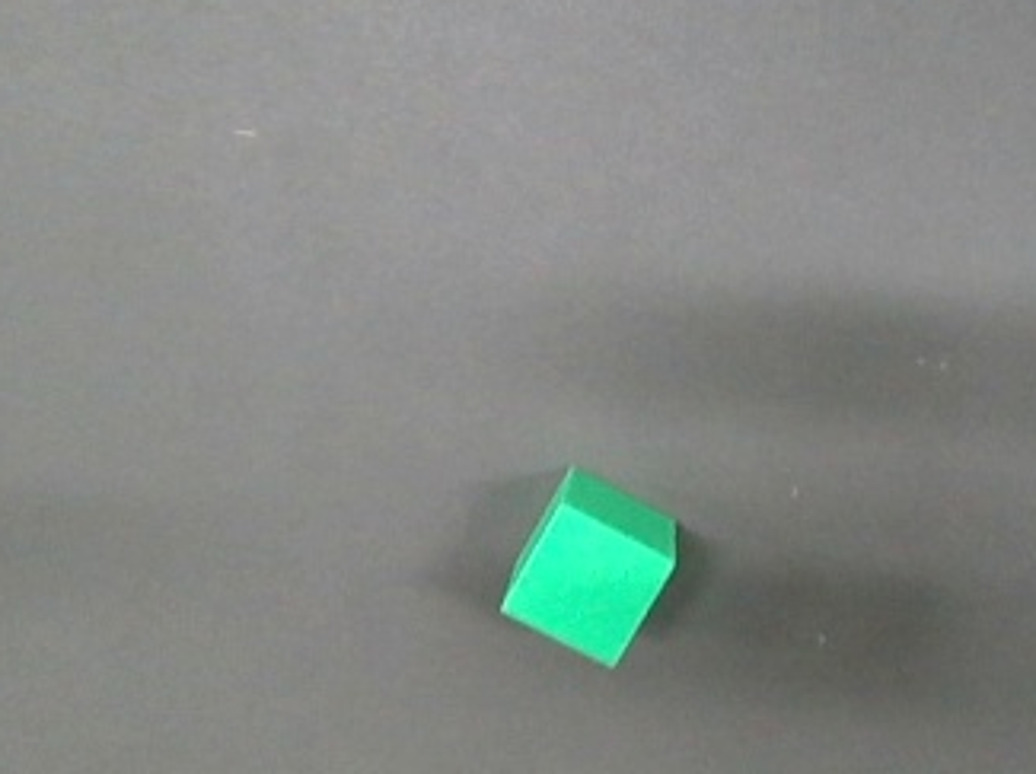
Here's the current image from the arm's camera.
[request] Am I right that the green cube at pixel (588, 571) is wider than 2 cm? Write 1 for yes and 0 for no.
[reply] 1
